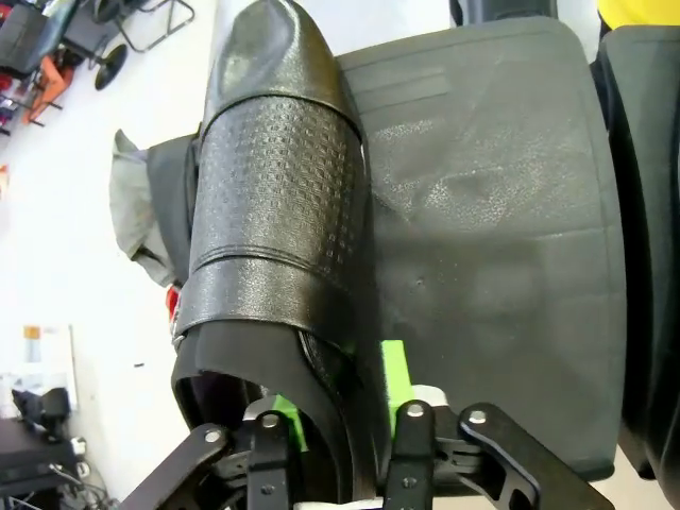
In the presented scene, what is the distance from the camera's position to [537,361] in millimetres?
173

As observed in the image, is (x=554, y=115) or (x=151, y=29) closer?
(x=554, y=115)

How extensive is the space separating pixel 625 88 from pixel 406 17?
144.0 cm

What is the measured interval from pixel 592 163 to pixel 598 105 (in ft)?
0.10

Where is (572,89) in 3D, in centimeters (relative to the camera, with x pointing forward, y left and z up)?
(14.8, -10.9, 8.2)

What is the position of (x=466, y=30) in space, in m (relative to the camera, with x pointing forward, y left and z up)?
(0.160, -0.062, 0.114)

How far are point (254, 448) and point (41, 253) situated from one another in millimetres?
2873

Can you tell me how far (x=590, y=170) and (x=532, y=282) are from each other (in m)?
0.06

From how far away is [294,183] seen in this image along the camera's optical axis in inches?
5.55

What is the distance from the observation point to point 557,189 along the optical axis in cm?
16.0

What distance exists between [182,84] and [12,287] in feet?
7.32

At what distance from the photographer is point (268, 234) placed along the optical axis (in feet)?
0.43

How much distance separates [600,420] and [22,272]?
10.773 ft

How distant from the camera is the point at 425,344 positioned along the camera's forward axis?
193mm

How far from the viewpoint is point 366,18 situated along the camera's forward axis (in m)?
1.35

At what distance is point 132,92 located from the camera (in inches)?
72.95

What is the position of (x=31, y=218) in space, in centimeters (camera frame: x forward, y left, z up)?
(223.5, 235.9, 32.5)

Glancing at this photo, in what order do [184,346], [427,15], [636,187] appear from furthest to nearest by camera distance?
[427,15], [636,187], [184,346]

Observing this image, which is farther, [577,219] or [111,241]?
[111,241]

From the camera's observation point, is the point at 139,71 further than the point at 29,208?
No

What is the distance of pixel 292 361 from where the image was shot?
115 millimetres

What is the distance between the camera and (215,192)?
146 mm

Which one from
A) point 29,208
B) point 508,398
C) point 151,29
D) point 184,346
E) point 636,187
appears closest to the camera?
point 184,346
